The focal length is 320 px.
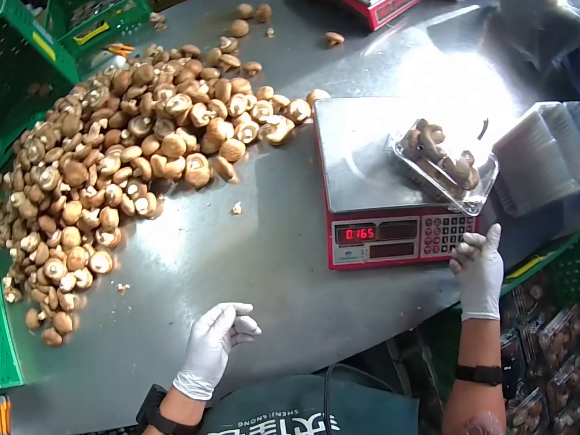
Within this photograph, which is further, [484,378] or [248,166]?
[248,166]

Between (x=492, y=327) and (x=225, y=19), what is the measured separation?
976 millimetres

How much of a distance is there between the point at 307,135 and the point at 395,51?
35.7 centimetres

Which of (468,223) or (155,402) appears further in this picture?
(468,223)

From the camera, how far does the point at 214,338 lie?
1.347ft

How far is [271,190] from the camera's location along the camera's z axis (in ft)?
2.062

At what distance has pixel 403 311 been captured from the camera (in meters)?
0.557

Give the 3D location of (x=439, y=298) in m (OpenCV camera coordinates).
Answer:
(0.296, 0.153, 0.562)

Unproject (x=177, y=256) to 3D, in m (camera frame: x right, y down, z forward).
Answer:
(-0.227, 0.077, 0.610)

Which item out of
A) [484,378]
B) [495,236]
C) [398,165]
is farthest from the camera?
[398,165]

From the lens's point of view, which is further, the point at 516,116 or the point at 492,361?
the point at 516,116

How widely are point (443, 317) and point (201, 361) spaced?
0.577m

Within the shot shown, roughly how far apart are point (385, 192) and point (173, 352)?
490 mm

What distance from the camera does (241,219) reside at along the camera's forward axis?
621mm

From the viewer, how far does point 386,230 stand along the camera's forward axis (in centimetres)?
53.6

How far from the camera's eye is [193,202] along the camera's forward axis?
2.099 ft

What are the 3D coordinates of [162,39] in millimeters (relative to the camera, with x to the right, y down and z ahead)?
(-363, -542, 785)

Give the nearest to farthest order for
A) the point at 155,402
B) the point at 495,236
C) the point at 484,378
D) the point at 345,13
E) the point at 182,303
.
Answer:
the point at 484,378 → the point at 155,402 → the point at 495,236 → the point at 182,303 → the point at 345,13

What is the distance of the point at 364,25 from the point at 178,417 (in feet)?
3.083

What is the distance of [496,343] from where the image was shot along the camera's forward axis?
36.4 centimetres

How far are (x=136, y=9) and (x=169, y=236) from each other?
77.0 centimetres

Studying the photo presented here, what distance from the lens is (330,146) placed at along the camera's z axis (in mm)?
528

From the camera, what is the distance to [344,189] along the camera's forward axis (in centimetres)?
51.0
